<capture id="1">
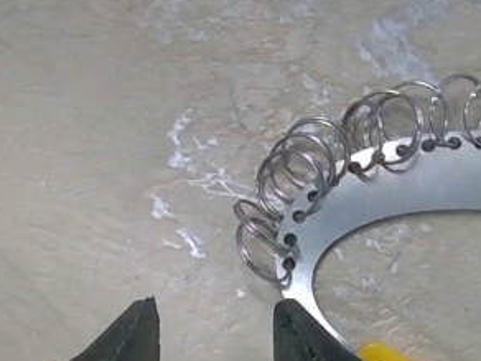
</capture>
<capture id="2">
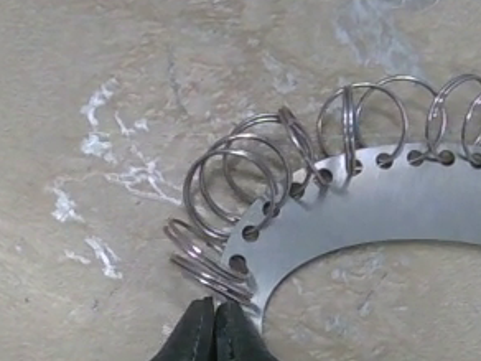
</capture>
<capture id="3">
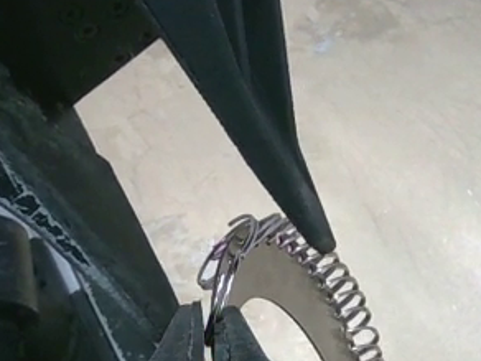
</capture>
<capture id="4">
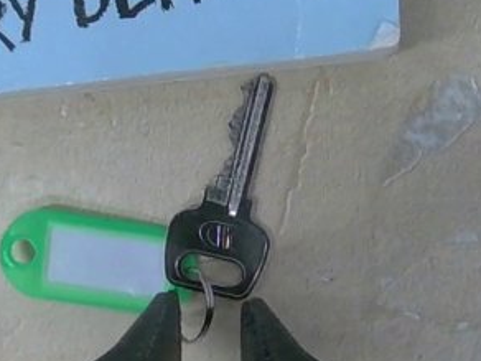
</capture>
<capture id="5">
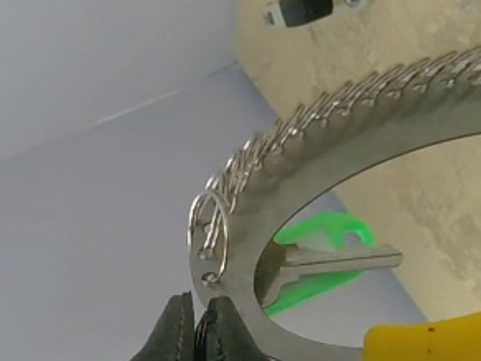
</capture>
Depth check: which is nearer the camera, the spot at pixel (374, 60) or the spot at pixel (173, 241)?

spot at pixel (374, 60)

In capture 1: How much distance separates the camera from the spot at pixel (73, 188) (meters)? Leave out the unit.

0.229

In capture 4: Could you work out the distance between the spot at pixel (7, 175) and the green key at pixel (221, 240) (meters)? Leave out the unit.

0.056

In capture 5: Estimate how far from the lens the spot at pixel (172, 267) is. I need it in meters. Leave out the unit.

0.763

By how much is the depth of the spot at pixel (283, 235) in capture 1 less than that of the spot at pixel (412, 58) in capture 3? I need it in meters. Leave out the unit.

0.341

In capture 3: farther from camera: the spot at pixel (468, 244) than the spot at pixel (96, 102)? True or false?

false

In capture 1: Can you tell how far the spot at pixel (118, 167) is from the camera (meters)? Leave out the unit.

0.229

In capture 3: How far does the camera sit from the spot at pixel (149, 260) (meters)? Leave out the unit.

0.157

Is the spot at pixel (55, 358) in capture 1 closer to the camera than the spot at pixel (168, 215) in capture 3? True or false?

true

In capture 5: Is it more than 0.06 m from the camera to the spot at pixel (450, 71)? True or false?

true

